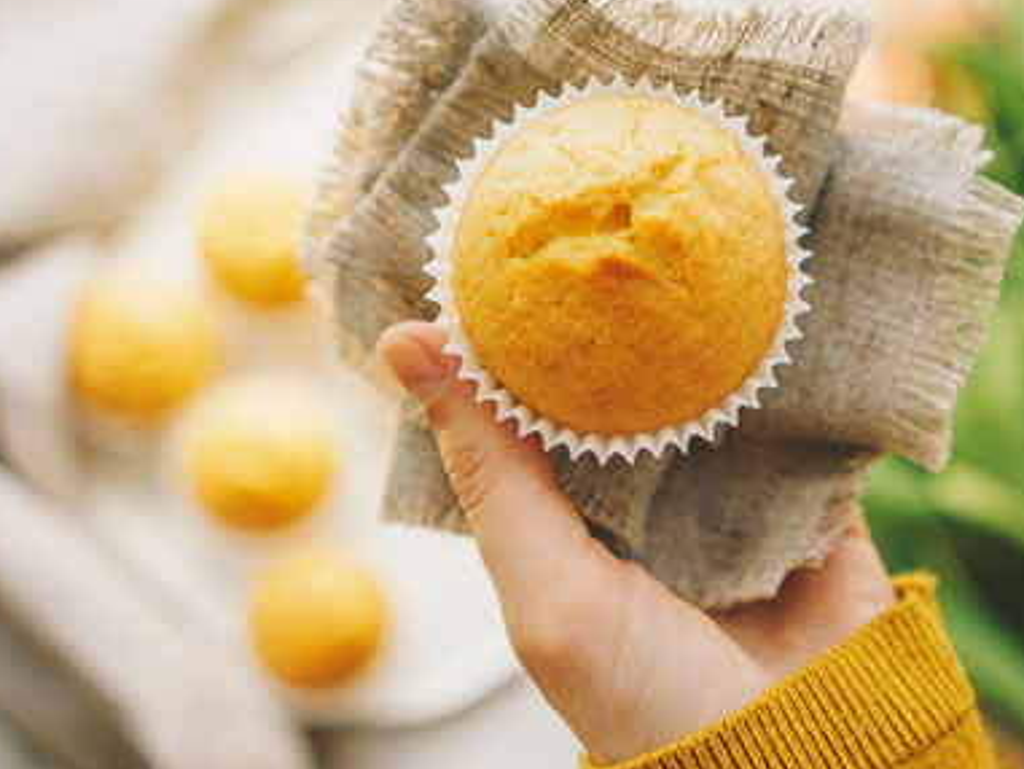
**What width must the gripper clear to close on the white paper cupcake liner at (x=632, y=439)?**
About 2.8in, judging by the image.

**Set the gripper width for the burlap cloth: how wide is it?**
About 5.3in across.

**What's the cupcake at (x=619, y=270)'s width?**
2.5in wide.

